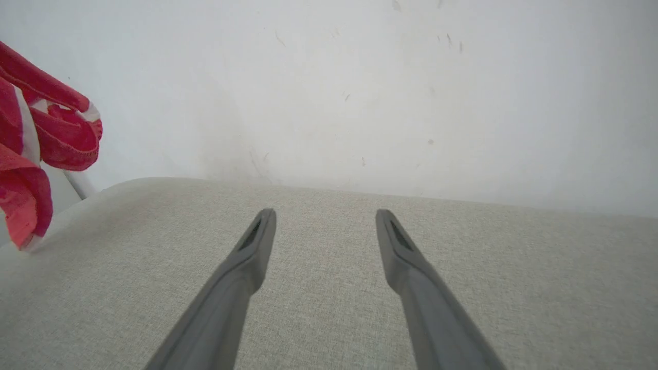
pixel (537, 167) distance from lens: 43 cm.
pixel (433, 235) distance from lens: 29 cm.
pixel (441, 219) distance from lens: 32 cm.
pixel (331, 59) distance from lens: 44 cm.
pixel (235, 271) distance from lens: 8 cm.
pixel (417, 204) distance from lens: 35 cm.
